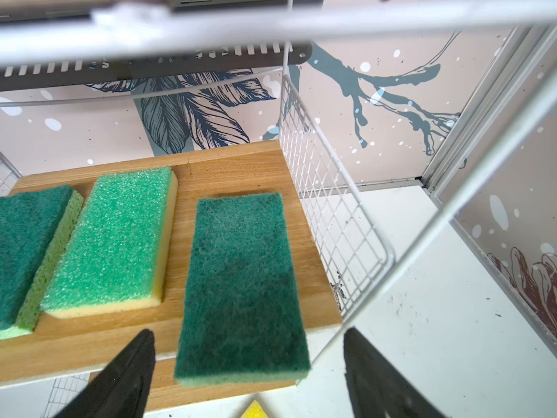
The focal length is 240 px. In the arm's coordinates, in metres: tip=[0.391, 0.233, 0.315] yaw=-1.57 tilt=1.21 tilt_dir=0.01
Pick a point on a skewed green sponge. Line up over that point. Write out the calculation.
Skewed green sponge: pixel (109, 273)
Spot straight below the gripper: (249, 359)
Gap right in the image ≈ -0.092 m
Gap up in the image ≈ 0.048 m
Image right, in the arm's axes = (cos(yaw), sin(yaw)) = (cos(-1.57), sin(-1.57)) = (0.001, -1.000)
Image up, in the arm's axes = (-sin(yaw), cos(yaw)) = (1.000, 0.001)
Move = gap right × image right + gap up × image up = -0.092 × (0.001, -1.000) + 0.048 × (1.000, 0.001) = (0.048, 0.092) m
Target = tip + move = (0.391, 0.233) + (0.048, 0.092) = (0.439, 0.325) m
Distance to move = √(0.048² + 0.092²) = 0.104 m
Already lined up (within 0.02 m)? 0.104 ≥ 0.02, so no
